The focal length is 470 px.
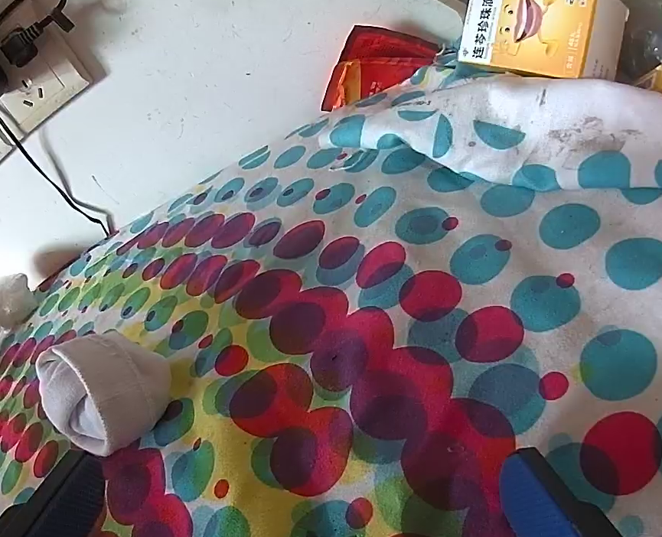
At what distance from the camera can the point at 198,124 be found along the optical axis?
33.8 centimetres

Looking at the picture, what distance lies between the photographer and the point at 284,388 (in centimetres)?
16.9

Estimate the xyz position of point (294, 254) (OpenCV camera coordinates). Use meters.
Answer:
(-0.018, -0.007, 0.230)

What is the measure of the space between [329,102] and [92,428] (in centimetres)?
27.4

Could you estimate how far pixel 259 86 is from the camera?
32.8 cm

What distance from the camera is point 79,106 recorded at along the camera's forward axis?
12.14 inches

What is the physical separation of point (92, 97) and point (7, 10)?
0.338ft

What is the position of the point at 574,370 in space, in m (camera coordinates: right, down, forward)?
(0.073, 0.028, 0.124)

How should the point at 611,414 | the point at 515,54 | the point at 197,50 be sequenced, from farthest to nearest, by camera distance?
1. the point at 197,50
2. the point at 515,54
3. the point at 611,414

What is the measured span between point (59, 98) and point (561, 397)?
0.360 m

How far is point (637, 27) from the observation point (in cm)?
19.0

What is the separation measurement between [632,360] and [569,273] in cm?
4.2

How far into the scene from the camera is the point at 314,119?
1.143 ft

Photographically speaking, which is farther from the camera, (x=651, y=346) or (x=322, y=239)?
(x=322, y=239)

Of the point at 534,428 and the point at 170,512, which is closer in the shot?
the point at 534,428

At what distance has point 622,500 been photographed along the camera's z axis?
0.091m

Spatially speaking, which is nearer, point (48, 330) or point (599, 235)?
point (599, 235)

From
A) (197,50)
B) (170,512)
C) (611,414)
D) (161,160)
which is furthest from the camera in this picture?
(161,160)

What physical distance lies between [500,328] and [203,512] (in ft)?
0.386

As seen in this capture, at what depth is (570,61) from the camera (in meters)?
0.174

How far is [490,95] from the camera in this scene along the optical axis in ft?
0.637

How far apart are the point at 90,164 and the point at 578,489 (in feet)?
1.239

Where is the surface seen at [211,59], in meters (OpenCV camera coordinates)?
(-0.083, -0.153, 0.310)
